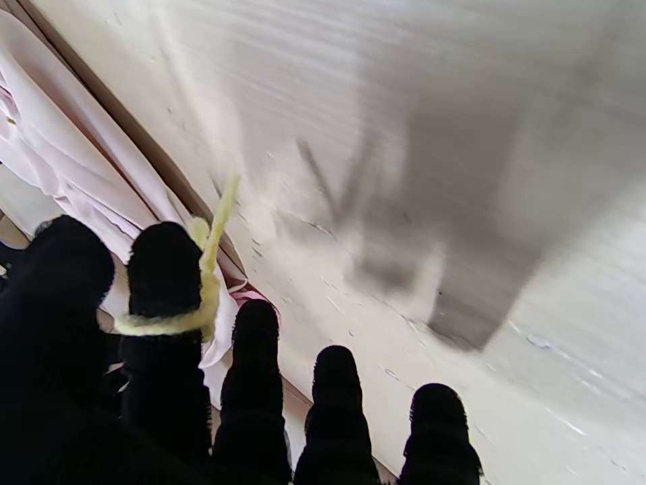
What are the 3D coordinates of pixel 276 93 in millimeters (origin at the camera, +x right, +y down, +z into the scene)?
(-16, -52, 128)

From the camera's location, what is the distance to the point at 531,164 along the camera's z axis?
92mm

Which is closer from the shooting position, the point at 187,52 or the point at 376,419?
the point at 187,52

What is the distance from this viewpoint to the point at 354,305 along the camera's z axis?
0.685 feet

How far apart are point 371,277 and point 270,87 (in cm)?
9.3

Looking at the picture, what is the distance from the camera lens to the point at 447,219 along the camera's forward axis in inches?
4.72

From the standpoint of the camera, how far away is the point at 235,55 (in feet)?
0.418

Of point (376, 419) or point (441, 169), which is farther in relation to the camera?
point (376, 419)

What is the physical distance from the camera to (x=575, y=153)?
0.278ft

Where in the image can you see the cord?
(210, 295)

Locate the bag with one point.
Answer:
(19,127)

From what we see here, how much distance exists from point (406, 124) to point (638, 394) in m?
0.104

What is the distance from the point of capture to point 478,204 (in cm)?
10.9

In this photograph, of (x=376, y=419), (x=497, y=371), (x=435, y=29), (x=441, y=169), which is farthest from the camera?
(x=376, y=419)

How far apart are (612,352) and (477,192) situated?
0.197 ft

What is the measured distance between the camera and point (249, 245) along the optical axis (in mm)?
257

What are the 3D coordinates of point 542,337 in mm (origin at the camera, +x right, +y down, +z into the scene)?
(69, 31, 130)

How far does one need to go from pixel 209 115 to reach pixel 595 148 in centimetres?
14.2

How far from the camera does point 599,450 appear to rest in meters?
0.152
